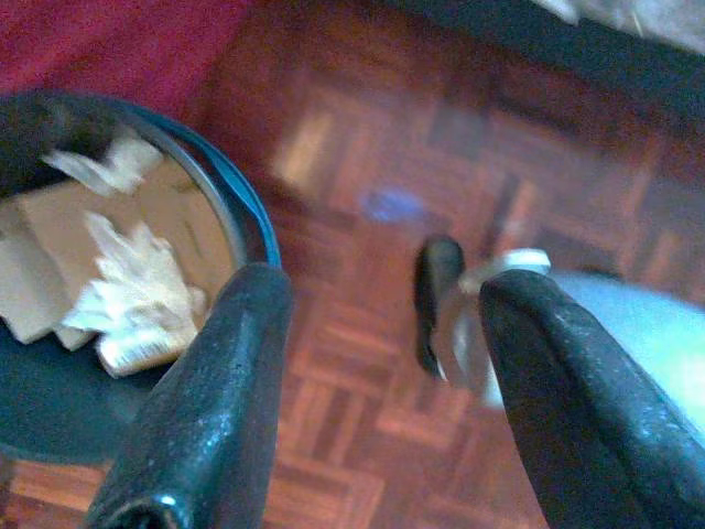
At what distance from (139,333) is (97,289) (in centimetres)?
6.4

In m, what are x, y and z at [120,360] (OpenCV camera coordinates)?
(-0.250, 0.100, 0.465)

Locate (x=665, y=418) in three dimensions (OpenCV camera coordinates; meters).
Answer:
(0.041, 0.020, 0.057)

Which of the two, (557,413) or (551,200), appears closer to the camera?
(557,413)

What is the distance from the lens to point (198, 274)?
449 mm

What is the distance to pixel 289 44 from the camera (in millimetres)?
581

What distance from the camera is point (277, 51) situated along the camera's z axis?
58.1 cm

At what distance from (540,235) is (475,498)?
1.425ft

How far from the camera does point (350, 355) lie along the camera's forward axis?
0.66 m

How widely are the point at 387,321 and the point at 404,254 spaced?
10.3 cm

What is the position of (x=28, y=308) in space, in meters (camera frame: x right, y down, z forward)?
(-0.334, 0.042, 0.444)

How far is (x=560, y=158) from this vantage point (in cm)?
61.6

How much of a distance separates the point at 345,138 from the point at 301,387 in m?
0.37

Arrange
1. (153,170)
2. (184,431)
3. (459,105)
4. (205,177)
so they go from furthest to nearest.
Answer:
(459,105) > (153,170) > (205,177) > (184,431)

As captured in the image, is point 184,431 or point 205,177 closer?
point 184,431

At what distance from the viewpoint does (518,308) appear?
84 millimetres

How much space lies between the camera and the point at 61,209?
1.438ft

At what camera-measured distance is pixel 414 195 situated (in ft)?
2.03

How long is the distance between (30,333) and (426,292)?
18.61 inches

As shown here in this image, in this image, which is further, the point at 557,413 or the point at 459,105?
the point at 459,105

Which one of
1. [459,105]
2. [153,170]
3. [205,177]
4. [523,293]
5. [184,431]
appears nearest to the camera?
[184,431]

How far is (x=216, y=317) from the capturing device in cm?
7.3

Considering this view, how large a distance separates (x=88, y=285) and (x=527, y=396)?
49.4 centimetres
